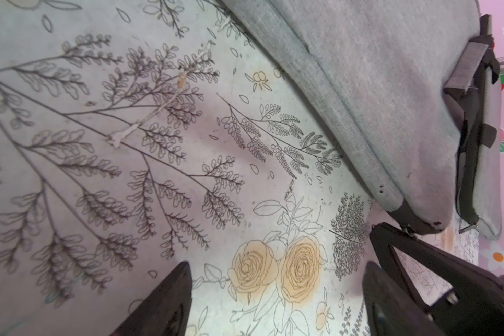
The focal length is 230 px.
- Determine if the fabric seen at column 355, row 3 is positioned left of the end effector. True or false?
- false
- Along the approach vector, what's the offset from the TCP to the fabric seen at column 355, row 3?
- roughly 10.2 cm
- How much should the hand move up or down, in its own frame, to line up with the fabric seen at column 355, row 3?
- up: 9.4 cm
